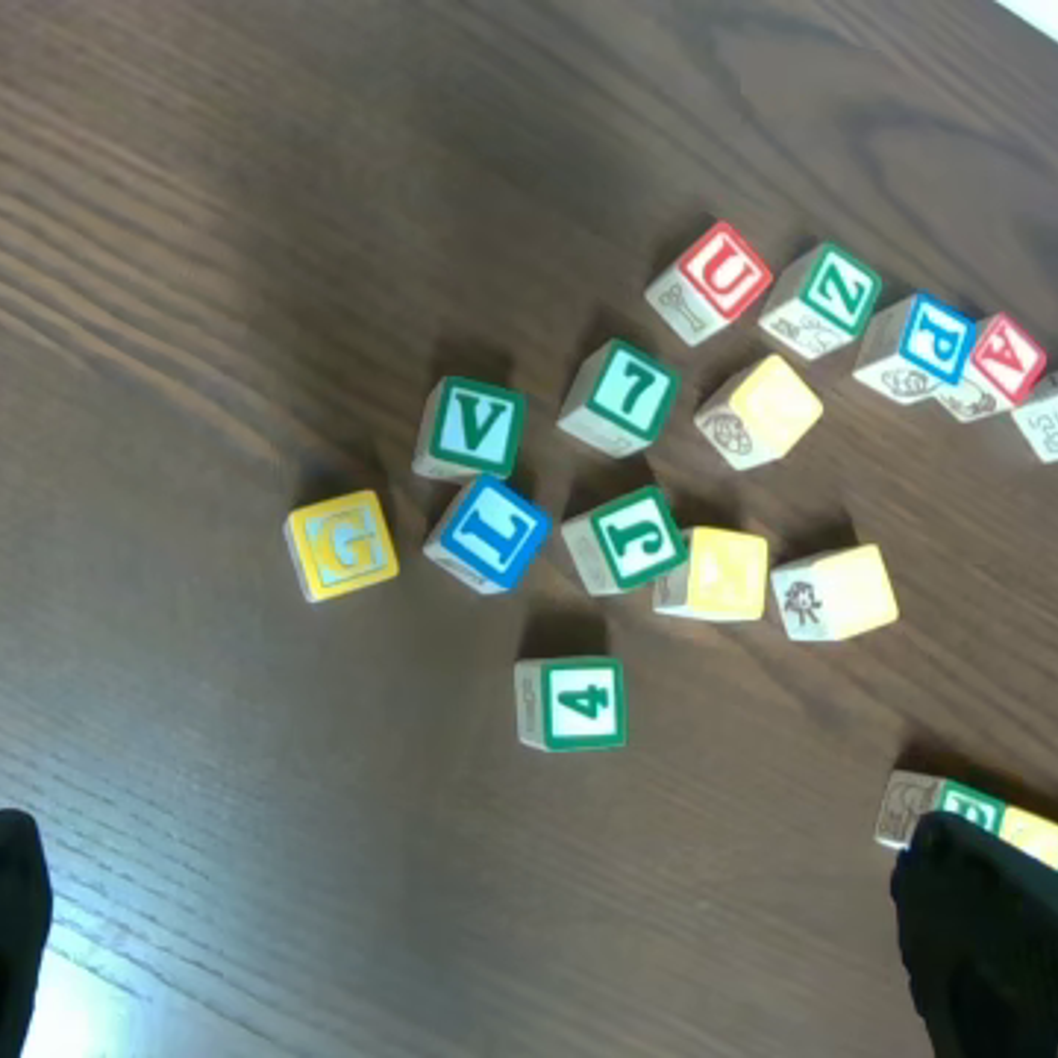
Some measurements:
Which way in the image would the block at (x=762, y=412) need to slide to cover the blue-lettered cube at (x=495, y=527), right or left? Return JSON. Answer: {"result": "left"}
To check whether a tray fits between them, you run a ruler from the blue-lettered cube at (x=495, y=527) toward the block at (x=762, y=412). Which way in the picture does it point, left or right? Return JSON. Answer: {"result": "right"}
